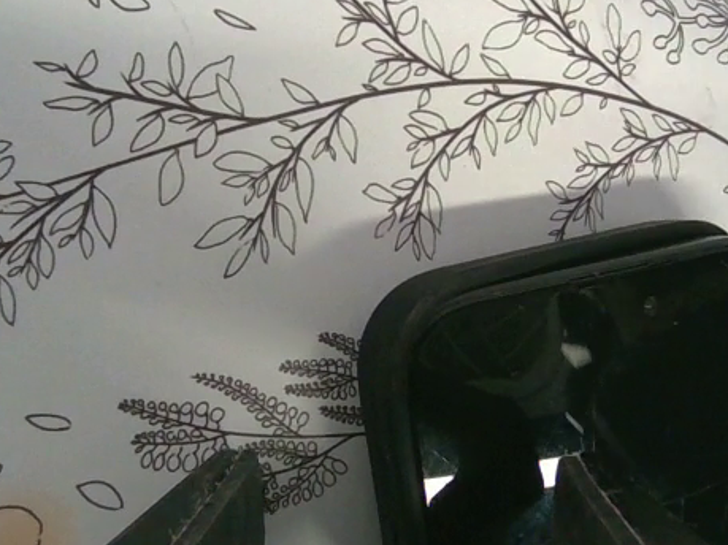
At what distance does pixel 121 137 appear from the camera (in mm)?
91

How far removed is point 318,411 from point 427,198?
0.04 meters

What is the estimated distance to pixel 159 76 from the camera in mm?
92

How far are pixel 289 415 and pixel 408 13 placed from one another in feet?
0.21

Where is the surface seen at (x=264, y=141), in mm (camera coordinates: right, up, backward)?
(-14, 19, -98)

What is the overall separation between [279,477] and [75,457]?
28 millimetres

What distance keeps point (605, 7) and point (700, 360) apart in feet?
0.21

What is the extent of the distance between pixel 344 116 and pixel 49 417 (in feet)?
0.19

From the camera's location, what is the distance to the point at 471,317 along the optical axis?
0.320 feet

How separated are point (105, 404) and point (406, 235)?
49mm

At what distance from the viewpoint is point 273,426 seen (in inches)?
4.01

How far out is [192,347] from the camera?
0.317 ft

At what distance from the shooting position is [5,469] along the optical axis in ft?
0.29

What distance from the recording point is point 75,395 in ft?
0.30

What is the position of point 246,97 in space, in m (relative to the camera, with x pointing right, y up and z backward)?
(-0.016, 0.025, -0.097)

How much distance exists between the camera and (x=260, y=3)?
0.316 feet

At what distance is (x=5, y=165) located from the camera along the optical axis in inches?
3.40

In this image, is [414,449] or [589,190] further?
[589,190]

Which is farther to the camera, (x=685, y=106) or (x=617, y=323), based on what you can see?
(x=685, y=106)

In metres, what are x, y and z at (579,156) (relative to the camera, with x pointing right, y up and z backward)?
(0.038, 0.021, -0.119)
